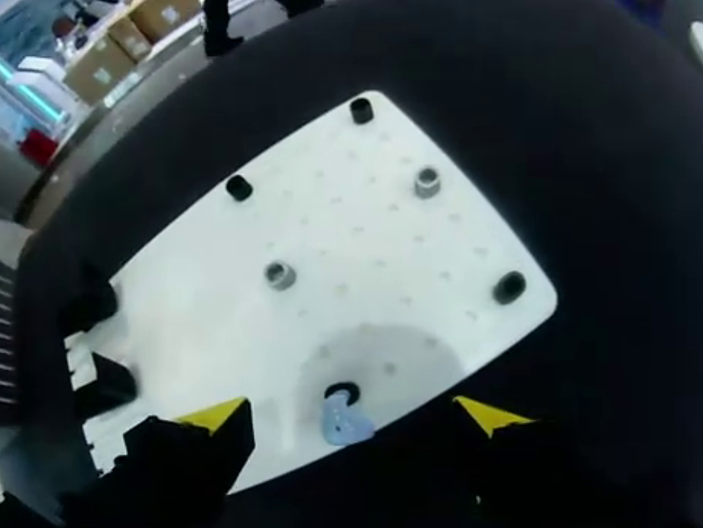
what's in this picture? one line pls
A wrist-camera view of a white board on a black surface, with short black and grey cylinders and a light blue piece on it.
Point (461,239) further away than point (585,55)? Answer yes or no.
No.
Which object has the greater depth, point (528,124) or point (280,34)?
point (280,34)
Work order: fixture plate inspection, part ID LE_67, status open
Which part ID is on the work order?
LE_67
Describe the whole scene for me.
A white board with rows of small marks lies on a black surface, with several short black and grey cylinders standing on it and a light blue piece near its lower edge. Dark gripper fingers with yellow parts show at the bottom of the frame. Cardboard boxes and other clutter are in the background at the upper left.
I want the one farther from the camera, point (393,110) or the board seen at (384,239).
point (393,110)
